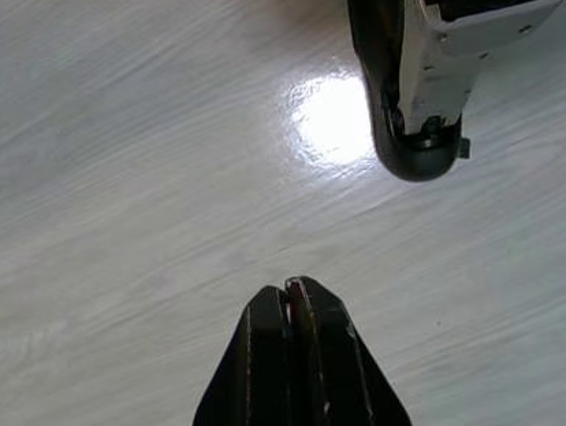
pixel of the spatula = spatula not found
